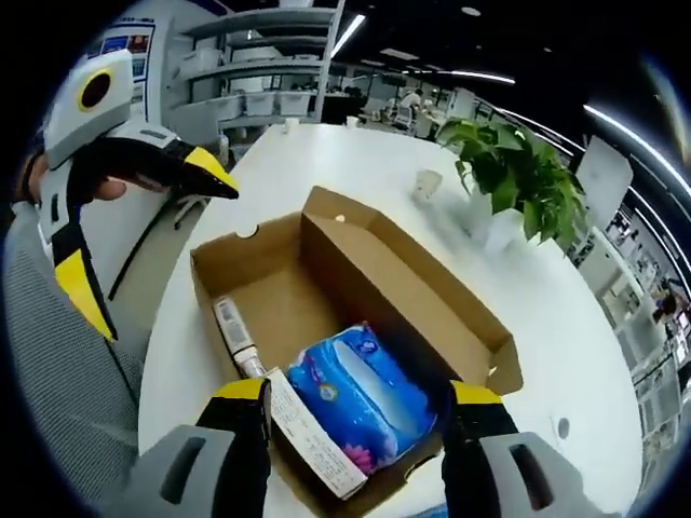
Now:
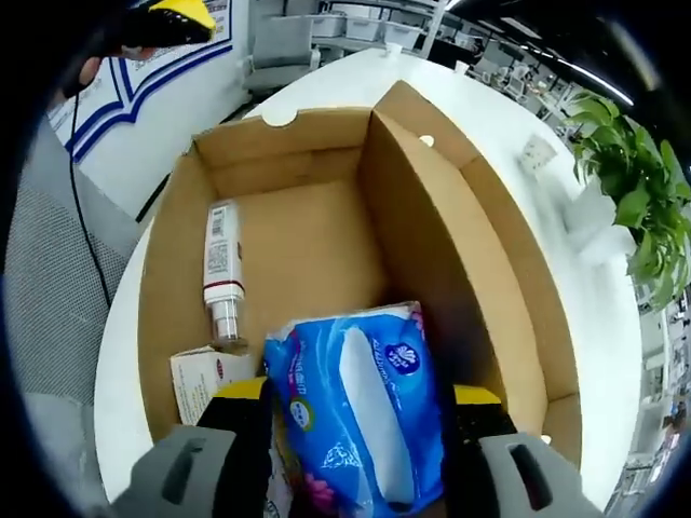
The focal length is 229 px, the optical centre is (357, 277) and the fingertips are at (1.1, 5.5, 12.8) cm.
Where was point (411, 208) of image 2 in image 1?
[344, 269]
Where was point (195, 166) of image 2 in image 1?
[197, 275]
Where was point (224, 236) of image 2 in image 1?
[234, 319]
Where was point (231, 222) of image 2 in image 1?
[234, 309]
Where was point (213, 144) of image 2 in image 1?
[206, 256]
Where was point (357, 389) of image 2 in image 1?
[352, 368]
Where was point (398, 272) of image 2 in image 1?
[353, 307]
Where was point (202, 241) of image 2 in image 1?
[217, 326]
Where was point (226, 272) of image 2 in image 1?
[246, 340]
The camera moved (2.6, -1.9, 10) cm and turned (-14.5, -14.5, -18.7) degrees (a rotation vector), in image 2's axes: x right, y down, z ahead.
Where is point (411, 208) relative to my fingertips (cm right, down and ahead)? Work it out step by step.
Same point in image 1: (344, 269)
Lens distortion: small
Corrected for the turn = (344, 269) rotated by (14.5, 14.5, 18.7) degrees = (416, 215)
Parallax in y = 215 − 208 = 7 px, too small to triangulate
Depth by eye ≈ 13.6 cm
Right of the camera ≈ 3.4 cm
Down from the camera ≈ -4.3 cm
Offset = (right, down, depth) − fingertips = (3.4, -4.3, 13.6) − (1.1, 5.5, 12.8) = (2.3, -9.8, 0.8) cm
If I closed now, would that point be between the fingertips? no
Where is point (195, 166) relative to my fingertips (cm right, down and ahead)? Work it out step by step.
Same point in image 1: (197, 275)
Lens distortion: too large to triangulate
Depth by eye ≈ 13.3 cm
Right of the camera ≈ -12.9 cm
Down from the camera ≈ -8.9 cm
Offset = (right, down, depth) − fingertips = (-12.9, -8.9, 13.3) − (1.1, 5.5, 12.8) = (-14.0, -14.4, 0.5) cm
If I closed now, would that point be between the fingertips? no
